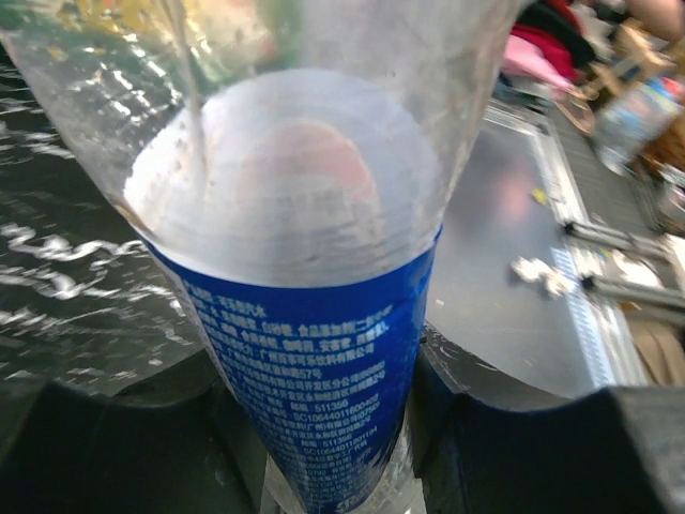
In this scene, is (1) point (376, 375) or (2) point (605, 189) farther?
(2) point (605, 189)

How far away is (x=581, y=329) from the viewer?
0.66 m

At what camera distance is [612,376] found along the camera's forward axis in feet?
2.12

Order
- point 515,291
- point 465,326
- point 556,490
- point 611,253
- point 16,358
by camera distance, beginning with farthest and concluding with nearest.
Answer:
point 611,253, point 515,291, point 465,326, point 16,358, point 556,490

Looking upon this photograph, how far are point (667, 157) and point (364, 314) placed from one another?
3.74 meters

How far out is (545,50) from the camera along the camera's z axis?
2.736ft

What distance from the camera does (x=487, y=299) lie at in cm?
60.7

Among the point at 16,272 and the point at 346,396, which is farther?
the point at 16,272

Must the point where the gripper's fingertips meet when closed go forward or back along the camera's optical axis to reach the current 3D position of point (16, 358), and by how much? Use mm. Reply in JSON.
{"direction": "forward", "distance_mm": 204}

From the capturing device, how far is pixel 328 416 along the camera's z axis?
0.07m

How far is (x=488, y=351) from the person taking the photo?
56.2cm

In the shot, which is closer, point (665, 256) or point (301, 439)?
point (301, 439)

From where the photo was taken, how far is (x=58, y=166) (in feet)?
1.46

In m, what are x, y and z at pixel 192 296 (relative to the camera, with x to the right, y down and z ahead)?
(-0.022, 0.005, 0.059)

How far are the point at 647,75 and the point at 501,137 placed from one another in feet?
9.32

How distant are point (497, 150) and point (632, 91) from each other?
2618 millimetres

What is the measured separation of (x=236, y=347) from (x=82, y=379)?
0.38 metres

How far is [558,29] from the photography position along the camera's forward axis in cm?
81.9

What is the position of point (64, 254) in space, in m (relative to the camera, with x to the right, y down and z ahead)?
(-0.275, -0.006, 0.407)

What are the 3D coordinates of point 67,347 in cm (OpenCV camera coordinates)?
(-24.9, 7.8, 37.2)

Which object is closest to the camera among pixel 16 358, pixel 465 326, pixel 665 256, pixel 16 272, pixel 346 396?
pixel 346 396

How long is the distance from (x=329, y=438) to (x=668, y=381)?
0.92 metres

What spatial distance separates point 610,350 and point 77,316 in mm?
743

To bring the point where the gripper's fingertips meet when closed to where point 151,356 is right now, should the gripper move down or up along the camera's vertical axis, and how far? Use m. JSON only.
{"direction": "down", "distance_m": 0.072}

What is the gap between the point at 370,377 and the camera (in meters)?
0.07

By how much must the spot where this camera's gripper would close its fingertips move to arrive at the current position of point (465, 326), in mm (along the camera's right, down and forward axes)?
(166, 69, 418)

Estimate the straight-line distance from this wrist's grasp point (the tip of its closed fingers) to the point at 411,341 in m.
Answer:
0.07
